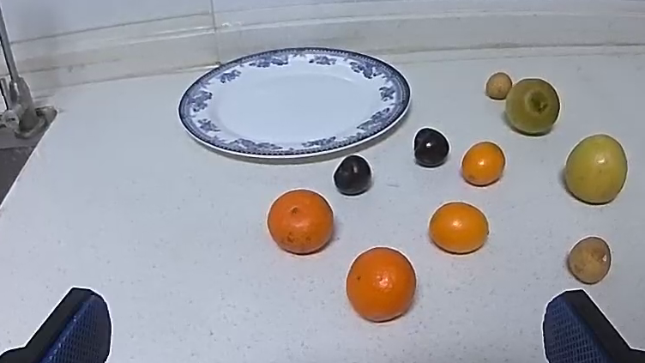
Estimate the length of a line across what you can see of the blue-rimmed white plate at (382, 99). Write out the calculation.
Actual span ≈ 21.4 cm
Opposite edges: (178, 112), (410, 99)
Apparent span = √((410 − 178)² + (112 − 99)²) = 232 px
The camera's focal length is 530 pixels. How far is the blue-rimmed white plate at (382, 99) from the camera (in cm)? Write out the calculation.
Depth = focal length × actual span / apparent span = 530 × 21.4 / 232 = 48.9 cm
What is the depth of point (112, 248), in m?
0.337
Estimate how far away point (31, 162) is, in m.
0.435
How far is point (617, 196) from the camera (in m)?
0.360
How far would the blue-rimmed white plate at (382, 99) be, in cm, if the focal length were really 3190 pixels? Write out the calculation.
Depth = focal length × actual span / apparent span = 3190 × 21.4 / 232 = 294.2 cm
